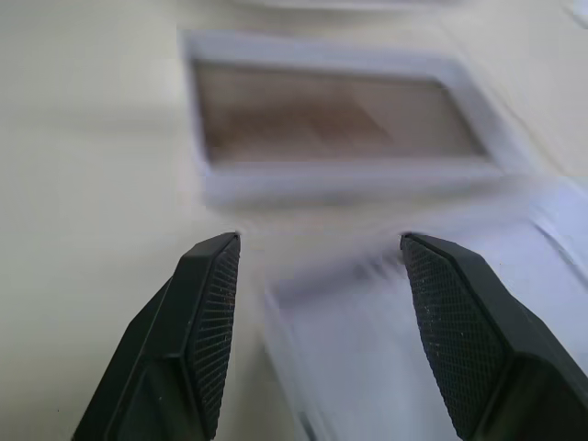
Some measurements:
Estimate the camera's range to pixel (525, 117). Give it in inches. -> 9.5 in or so.
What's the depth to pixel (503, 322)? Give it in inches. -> Roughly 2.4 in from the viewpoint.
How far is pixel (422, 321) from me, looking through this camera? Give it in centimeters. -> About 9.4 cm from the camera.
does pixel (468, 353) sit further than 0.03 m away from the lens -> Yes.
